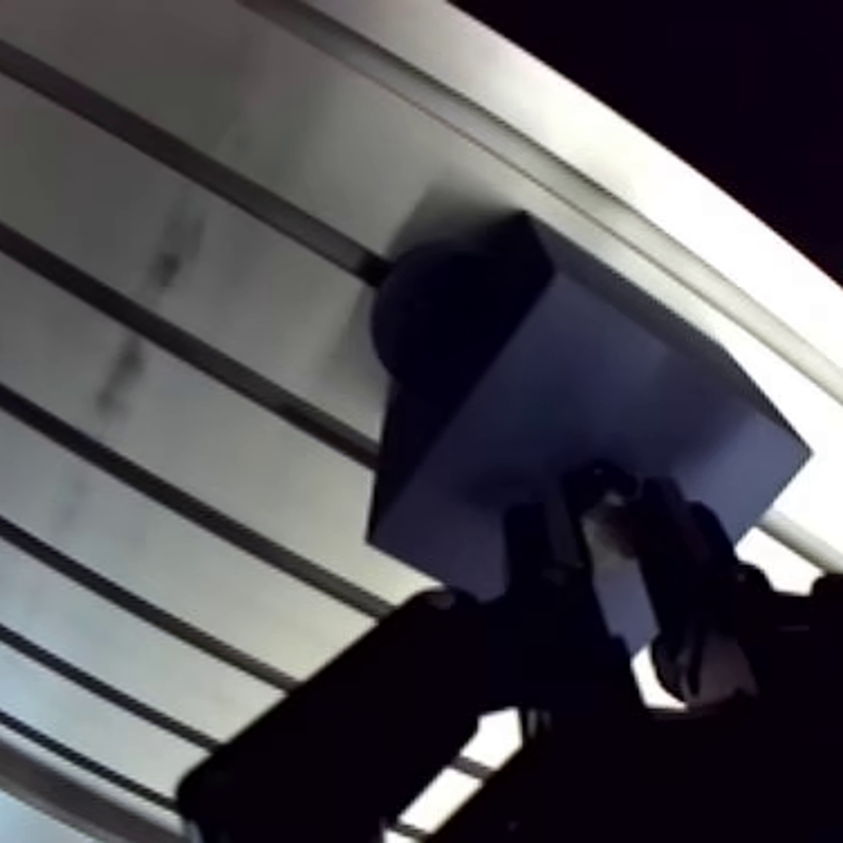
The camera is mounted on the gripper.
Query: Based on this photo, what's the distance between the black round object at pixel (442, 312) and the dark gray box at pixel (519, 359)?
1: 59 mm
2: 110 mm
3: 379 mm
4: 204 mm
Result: 1
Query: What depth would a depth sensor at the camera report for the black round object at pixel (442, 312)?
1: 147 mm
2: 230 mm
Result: 2
